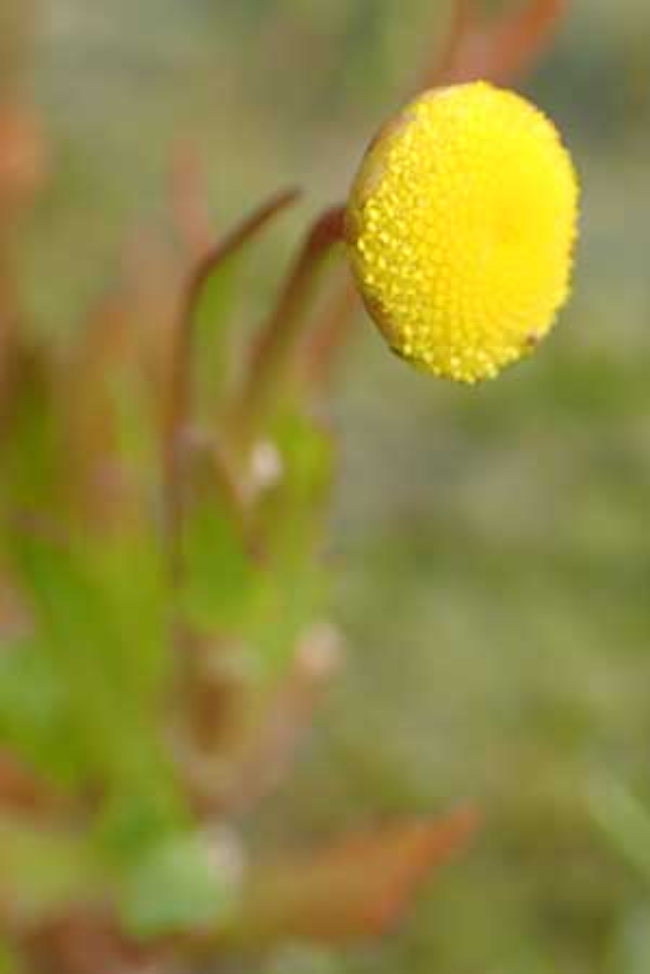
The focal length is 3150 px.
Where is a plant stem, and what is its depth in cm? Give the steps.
Pixel: (187, 360)
Opposite edges: (174, 572), (269, 200)
Size in the image = sqrt((269 - 174)^2 + (572 - 200)^2) = 384 px
True size ≈ 1.3 cm
Depth = focal length * true size / size in the image = 3150 * 1.3 / 384 = 10.7 cm
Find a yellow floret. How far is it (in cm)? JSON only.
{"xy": [464, 230], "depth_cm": 9.4}
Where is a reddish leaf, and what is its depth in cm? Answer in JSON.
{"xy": [352, 882], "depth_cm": 11.7}
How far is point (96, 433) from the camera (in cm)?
13.0
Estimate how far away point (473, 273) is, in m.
0.095
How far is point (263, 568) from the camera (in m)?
0.112
